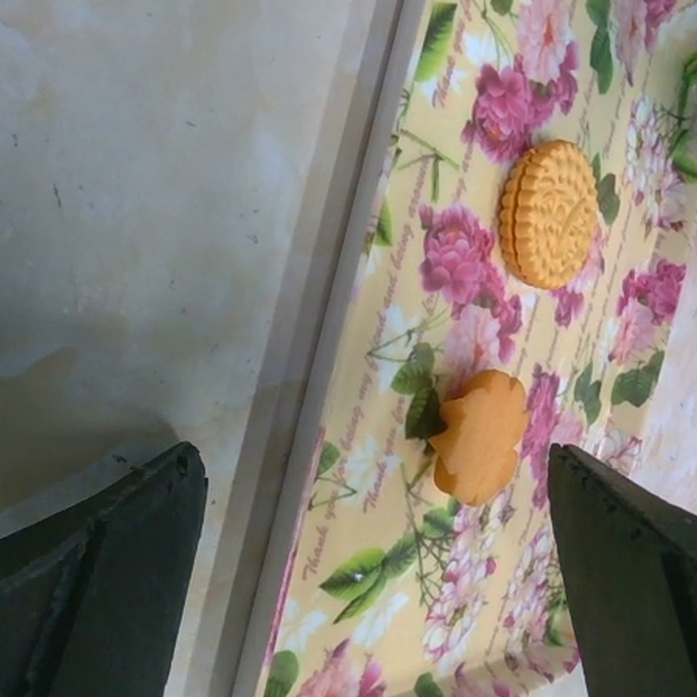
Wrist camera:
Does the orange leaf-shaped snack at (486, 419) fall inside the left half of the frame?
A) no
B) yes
A)
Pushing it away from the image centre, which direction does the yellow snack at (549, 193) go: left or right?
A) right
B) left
A)
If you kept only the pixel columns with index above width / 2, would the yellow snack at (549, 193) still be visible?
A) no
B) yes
B)
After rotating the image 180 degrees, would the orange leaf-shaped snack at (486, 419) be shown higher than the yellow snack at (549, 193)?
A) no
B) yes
B)
